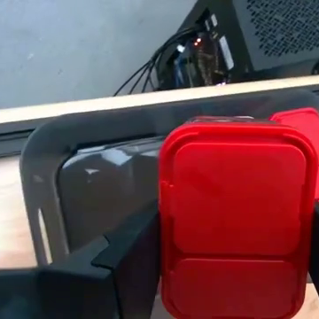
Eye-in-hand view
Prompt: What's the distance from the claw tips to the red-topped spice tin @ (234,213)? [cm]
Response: 2.7

